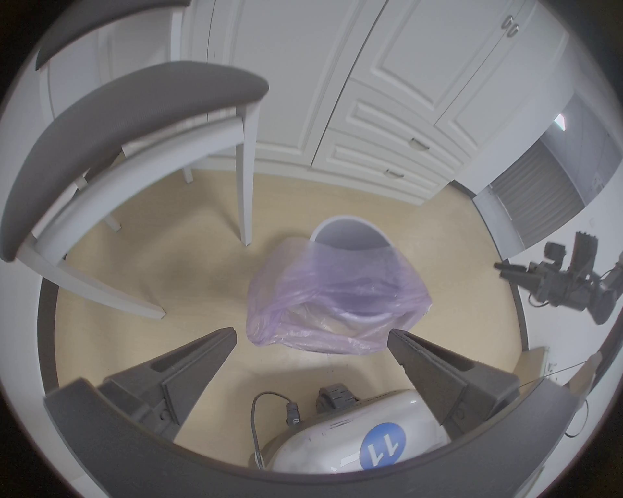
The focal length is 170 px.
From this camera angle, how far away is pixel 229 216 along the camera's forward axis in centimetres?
54.1

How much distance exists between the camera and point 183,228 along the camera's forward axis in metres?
0.470

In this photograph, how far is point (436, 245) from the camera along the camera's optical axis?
865mm

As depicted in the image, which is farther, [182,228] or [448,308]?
[448,308]

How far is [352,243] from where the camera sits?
1.360ft

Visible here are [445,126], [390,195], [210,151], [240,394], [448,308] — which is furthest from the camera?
[390,195]

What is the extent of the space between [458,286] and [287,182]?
1119mm

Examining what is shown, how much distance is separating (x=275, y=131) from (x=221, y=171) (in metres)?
0.290

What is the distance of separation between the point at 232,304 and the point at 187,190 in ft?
1.524

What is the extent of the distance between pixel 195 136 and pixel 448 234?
4.550 feet

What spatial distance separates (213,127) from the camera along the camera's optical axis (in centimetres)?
16.5

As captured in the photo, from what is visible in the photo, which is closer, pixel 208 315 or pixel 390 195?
pixel 208 315

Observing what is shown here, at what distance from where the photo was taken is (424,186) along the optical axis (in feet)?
2.635

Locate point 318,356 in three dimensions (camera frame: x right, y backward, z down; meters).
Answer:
(0.022, -0.436, 0.309)

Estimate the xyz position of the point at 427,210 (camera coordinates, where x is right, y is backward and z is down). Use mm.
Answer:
(804, -1008, -274)

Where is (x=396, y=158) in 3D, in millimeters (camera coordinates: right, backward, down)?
(373, -634, -400)

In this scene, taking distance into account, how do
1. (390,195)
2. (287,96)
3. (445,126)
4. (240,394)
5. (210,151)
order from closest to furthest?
(210,151) < (240,394) < (287,96) < (445,126) < (390,195)

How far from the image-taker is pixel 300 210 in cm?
64.9

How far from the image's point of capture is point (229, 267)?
0.470 metres

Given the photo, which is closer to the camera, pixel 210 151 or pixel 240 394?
pixel 210 151

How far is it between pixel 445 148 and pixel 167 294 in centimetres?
119.1

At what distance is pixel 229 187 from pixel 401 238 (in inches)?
31.65

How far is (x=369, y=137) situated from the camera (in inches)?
21.42
